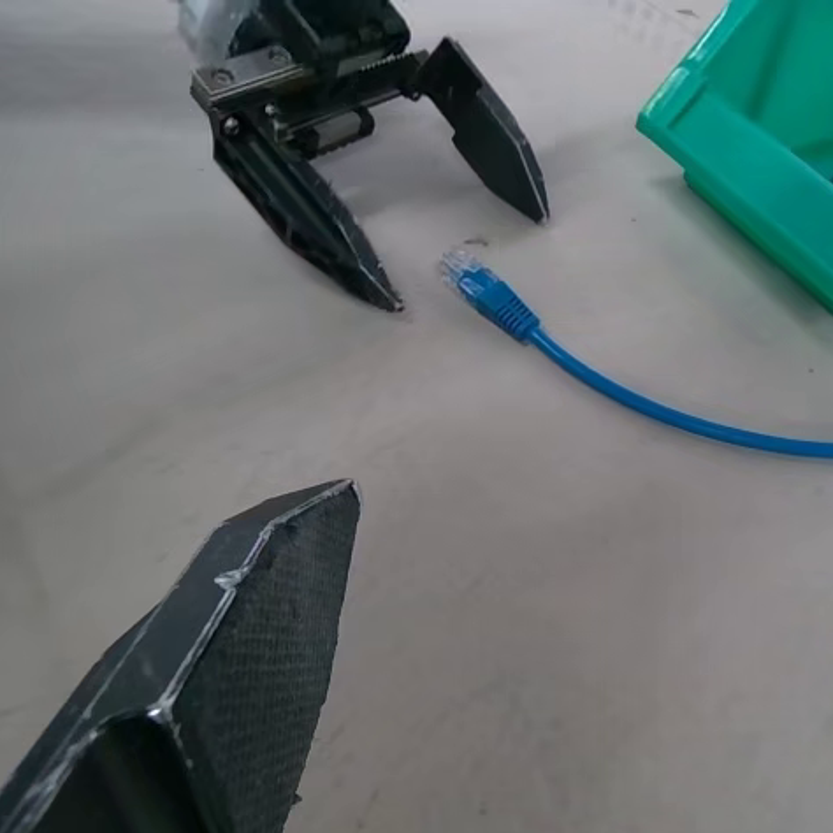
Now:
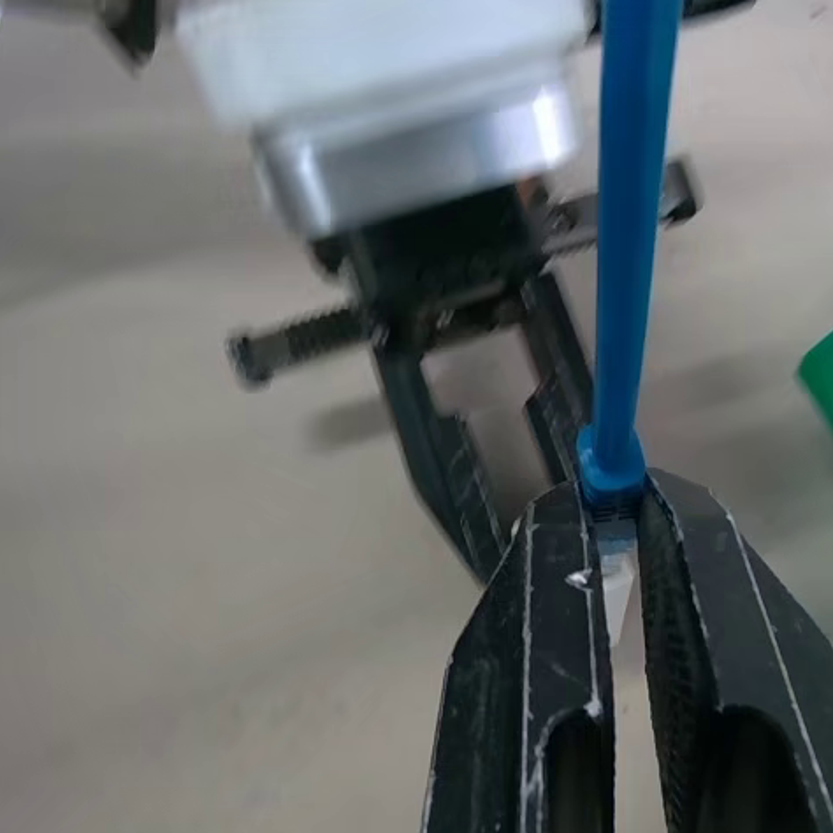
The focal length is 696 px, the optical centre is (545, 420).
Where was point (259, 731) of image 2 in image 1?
[358, 340]
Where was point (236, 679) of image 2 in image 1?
[329, 319]
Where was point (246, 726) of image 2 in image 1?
[348, 339]
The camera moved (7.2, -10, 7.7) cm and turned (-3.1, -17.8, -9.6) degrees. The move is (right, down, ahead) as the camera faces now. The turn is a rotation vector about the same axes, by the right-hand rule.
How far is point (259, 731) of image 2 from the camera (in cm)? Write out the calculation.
In image 1: (358, 340)
Lens distortion: small
Corrected for the turn = (358, 340) rotated by (3.1, 17.8, 9.6) degrees = (596, 293)
Parallax in y = 293 - 731 = -438 px
Pixels from centre = 293 - 420 = -127 px
Depth = (focal length * move down - pixels from centre * move ahead) / parallax = (696 * (-10) - (-127) * 7.7) / (-438) = (-6960 - (-977.9)) / (-438) = -5982.1 / (-438) = 13.7 cm
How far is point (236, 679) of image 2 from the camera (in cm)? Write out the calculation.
In image 1: (329, 319)
Lens distortion: small
Corrected for the turn = (329, 319) rotated by (3.1, 17.8, 9.6) degrees = (572, 269)
Parallax in y = 269 - 679 = -410 px
Pixels from centre = 269 - 420 = -151 px
Depth = (focal length * move down - pixels from centre * move ahead) / parallax = (696 * (-10) - (-151) * 7.7) / (-410) = (-6960 - (-1162.7)) / (-410) = -5797.3 / (-410) = 14.1 cm
